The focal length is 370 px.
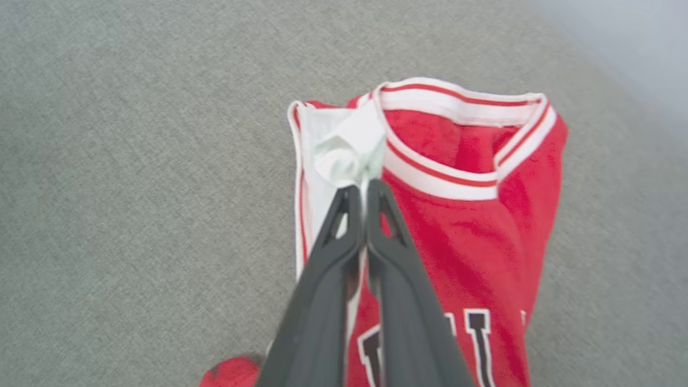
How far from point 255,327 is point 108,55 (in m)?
0.21

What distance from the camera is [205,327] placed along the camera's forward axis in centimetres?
21.7

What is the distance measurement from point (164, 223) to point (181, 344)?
0.235 ft

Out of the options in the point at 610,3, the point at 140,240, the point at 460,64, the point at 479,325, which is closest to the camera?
the point at 479,325

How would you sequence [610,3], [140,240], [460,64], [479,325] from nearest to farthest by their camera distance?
1. [479,325]
2. [140,240]
3. [460,64]
4. [610,3]

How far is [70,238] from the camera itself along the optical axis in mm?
227

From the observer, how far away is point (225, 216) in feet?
0.76

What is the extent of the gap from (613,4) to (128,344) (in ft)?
1.79

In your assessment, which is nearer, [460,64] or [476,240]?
[476,240]

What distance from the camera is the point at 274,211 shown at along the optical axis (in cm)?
23.2

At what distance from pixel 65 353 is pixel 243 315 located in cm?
10.6

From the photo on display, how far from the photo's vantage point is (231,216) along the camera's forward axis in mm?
230

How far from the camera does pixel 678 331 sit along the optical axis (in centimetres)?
23.6

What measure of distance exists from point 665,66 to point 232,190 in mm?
482

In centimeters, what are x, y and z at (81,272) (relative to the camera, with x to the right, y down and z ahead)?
(-15.8, 4.7, 22.4)

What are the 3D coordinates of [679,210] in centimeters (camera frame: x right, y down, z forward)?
(26.3, 1.4, 26.7)

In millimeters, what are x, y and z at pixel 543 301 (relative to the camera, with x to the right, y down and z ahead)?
(128, 69, 230)

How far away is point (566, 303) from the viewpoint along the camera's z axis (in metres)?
0.23

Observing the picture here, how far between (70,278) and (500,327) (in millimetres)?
246

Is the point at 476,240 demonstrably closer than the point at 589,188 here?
Yes

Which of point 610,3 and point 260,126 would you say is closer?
point 260,126

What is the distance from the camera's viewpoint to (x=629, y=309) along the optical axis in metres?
0.24

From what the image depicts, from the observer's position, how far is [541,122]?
0.24 m
